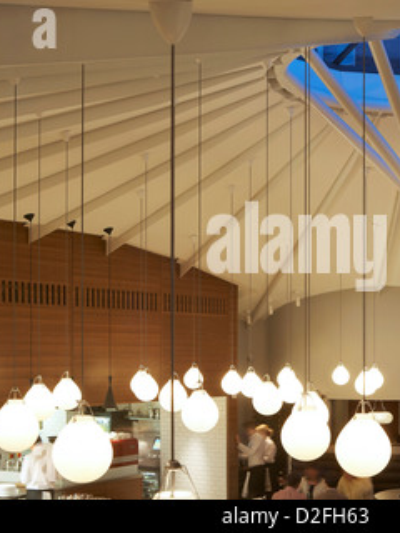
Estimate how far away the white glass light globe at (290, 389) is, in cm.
843.8
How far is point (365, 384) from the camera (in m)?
8.922
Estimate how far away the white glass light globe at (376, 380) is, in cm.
890.6
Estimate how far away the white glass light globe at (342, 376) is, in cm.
1083.6
